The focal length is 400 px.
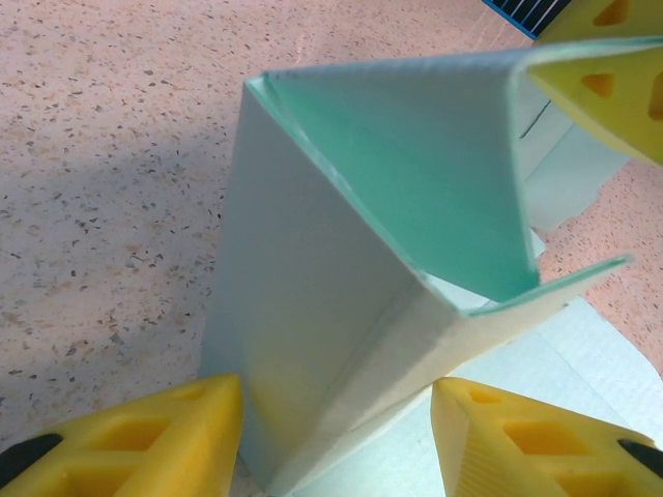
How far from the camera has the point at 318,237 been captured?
0.056 m

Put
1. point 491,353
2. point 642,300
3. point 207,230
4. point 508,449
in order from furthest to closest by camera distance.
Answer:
1. point 642,300
2. point 491,353
3. point 207,230
4. point 508,449

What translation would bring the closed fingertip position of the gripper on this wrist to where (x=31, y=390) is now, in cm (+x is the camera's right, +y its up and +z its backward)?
(-8.4, -0.5, -1.6)

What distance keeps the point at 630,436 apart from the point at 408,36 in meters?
0.368

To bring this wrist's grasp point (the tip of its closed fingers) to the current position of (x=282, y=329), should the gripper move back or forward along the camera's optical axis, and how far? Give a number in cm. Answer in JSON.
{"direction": "back", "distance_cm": 2.1}

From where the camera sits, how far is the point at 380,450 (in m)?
0.138

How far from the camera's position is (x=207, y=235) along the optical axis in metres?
0.160

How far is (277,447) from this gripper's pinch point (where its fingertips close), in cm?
1.9

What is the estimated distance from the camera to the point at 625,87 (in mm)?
82

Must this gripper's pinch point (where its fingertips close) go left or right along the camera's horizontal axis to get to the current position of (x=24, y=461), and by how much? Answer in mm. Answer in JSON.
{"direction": "left", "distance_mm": 46}

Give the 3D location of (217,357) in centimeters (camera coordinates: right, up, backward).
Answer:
(-2.9, -2.8, -10.2)

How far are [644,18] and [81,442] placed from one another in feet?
0.410

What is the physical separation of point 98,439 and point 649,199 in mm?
448

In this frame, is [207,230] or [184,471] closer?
[184,471]

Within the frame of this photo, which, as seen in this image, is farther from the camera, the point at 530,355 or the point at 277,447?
the point at 530,355

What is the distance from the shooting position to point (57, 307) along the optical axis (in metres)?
0.124

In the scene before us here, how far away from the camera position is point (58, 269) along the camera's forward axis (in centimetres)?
13.0

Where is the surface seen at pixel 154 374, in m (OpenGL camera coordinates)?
(-0.055, -0.039, -0.124)

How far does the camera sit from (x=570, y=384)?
0.190 meters

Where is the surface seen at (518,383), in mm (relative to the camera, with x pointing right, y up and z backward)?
(83, -61, -179)

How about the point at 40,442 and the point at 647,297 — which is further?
the point at 647,297

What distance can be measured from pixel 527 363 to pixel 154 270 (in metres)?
0.168

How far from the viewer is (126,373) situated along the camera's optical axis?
121mm

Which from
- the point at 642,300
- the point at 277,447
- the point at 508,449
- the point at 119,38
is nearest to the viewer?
the point at 508,449

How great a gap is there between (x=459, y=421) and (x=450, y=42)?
1.318 ft

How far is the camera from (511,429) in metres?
0.069

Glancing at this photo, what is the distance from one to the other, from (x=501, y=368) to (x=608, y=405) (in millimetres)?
62
